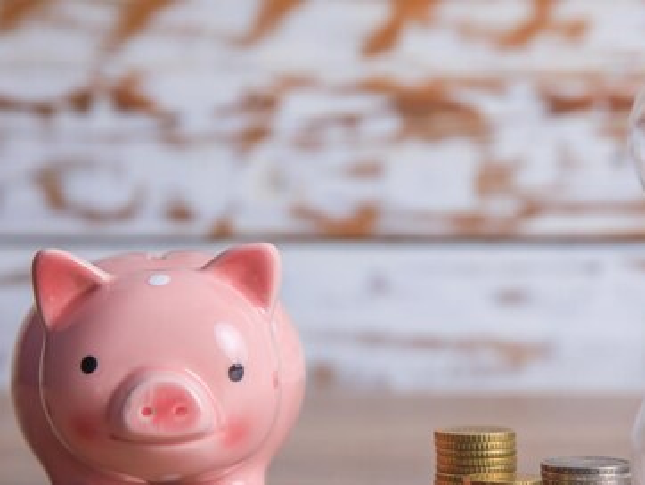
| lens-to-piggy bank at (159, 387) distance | 531 millimeters |
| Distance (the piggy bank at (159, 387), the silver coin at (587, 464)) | 111 millimeters |
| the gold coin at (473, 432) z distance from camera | 564 millimeters |
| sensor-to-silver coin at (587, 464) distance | 552 millimeters |
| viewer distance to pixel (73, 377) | 536 millimeters |
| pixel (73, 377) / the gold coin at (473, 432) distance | 105 millimeters |
